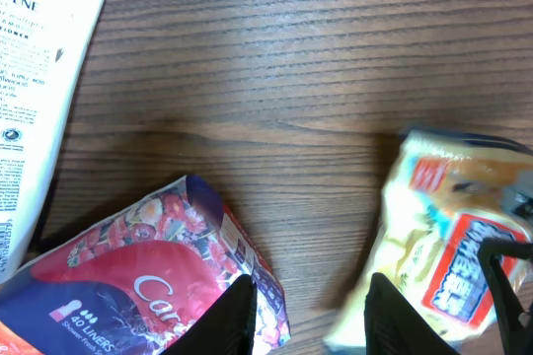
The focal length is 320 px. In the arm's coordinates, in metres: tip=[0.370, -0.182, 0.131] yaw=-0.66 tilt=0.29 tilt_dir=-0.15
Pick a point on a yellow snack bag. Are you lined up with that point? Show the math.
Yellow snack bag: pixel (474, 190)
Where the gripper would land: (253, 167)
Error right in the image ≈ 0.129 m
Error up in the image ≈ -0.006 m
Image right, in the arm's axes = (cos(yaw), sin(yaw)) = (cos(-0.66), sin(-0.66)) = (0.790, -0.613)
Image up, in the arm's axes = (-sin(yaw), cos(yaw)) = (0.613, 0.790)
Move = error right * image right + error up * image up = 0.129 * (0.790, -0.613) + (-0.006) * (0.613, 0.790) = (0.098, -0.084) m
Target = tip + move = (0.370, -0.182) + (0.098, -0.084) = (0.468, -0.266) m
Length of the move = sqrt(0.098^2 + (-0.084)^2) = 0.129 m
Lined up (within 0.02 m)? 0.129 >= 0.02, so no
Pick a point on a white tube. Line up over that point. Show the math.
White tube: pixel (39, 29)
Where the gripper would land: (253, 167)
Error right in the image ≈ -0.098 m
Error up in the image ≈ 0.081 m
Image right, in the arm's axes = (cos(yaw), sin(yaw)) = (cos(-0.66), sin(-0.66)) = (0.790, -0.613)
Image up, in the arm's axes = (-sin(yaw), cos(yaw)) = (0.613, 0.790)
Move = error right * image right + error up * image up = -0.098 * (0.790, -0.613) + 0.081 * (0.613, 0.790) = (-0.028, 0.124) m
Target = tip + move = (0.370, -0.182) + (-0.028, 0.124) = (0.342, -0.058) m
Length of the move = sqrt((-0.028)^2 + 0.124^2) = 0.127 m
Already lined up (within 0.02 m)? 0.127 >= 0.02, so no
